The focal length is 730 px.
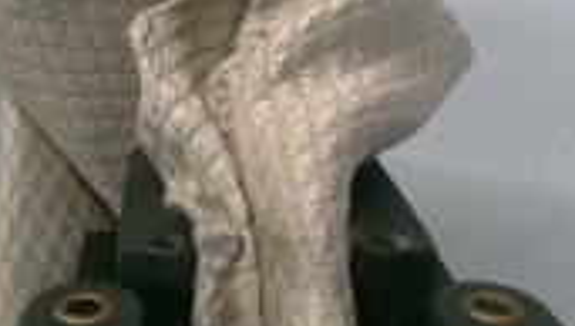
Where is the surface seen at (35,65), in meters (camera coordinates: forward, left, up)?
(0.096, 0.034, 0.013)

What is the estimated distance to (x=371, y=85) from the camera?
91mm

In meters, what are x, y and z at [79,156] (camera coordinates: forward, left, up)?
(0.108, 0.032, 0.001)

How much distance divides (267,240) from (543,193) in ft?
0.318

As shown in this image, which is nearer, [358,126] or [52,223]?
[358,126]

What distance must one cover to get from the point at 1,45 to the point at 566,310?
114 mm

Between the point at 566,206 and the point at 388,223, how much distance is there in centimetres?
8.5

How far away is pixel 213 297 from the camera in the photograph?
3.06 inches

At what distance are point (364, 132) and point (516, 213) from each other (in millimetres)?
84

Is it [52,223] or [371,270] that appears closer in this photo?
[371,270]

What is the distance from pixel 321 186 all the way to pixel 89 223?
0.161 feet

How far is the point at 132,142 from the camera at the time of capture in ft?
0.354

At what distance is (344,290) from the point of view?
79 mm

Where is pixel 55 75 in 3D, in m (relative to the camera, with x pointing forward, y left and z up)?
(0.097, 0.032, 0.012)

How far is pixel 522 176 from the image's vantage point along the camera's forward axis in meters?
0.166

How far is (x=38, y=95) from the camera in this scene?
0.327 feet

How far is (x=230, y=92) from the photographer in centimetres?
8.9

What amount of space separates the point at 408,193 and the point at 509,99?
1.25 inches

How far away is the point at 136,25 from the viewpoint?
8.9 cm

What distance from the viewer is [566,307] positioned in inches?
5.82
